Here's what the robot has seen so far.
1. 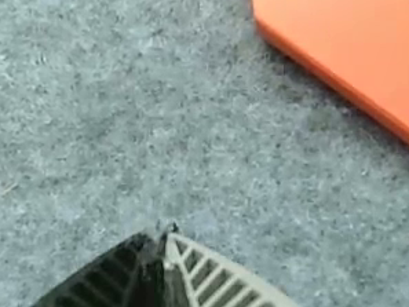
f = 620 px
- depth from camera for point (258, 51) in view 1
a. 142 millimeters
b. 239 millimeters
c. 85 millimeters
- a.
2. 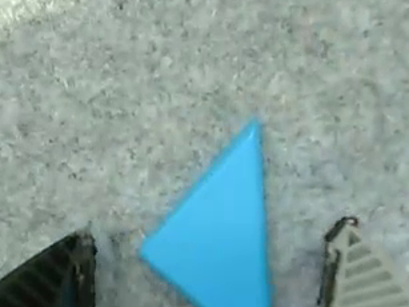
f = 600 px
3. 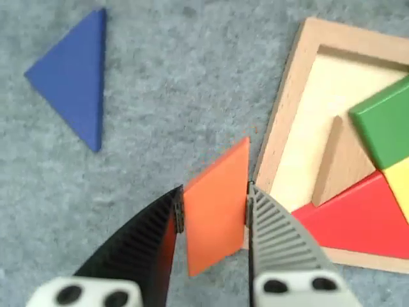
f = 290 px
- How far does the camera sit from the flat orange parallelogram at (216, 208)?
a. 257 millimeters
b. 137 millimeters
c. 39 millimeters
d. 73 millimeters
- b.
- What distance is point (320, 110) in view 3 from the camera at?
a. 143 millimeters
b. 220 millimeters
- a.
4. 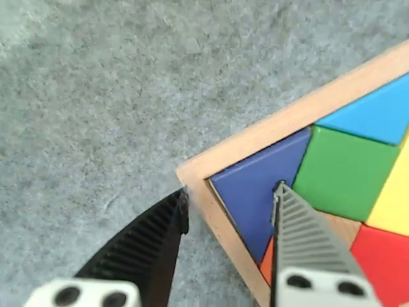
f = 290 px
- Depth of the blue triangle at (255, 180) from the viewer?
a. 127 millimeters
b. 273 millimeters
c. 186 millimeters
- a.
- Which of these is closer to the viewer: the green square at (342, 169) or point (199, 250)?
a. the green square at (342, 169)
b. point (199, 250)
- a.
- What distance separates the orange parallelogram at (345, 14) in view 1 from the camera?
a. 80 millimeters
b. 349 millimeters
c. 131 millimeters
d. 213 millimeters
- c.
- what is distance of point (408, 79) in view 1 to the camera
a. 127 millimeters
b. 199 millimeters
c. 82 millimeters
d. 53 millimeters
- a.
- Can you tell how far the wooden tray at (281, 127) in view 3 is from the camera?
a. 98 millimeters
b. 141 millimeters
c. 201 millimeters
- b.
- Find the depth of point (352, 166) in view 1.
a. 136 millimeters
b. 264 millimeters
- a.
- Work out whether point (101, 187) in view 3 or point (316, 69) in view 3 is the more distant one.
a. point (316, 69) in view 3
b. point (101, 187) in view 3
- b.
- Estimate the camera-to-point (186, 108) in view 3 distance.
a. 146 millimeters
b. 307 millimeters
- a.
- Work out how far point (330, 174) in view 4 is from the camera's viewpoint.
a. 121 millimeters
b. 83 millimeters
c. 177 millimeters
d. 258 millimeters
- a.
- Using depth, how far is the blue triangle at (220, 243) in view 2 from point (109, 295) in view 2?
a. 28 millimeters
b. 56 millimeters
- a.
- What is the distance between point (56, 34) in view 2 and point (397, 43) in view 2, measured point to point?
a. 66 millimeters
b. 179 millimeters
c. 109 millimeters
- a.
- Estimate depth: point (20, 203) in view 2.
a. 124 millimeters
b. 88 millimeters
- a.
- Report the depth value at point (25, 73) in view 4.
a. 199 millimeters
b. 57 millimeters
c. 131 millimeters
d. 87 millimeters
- c.
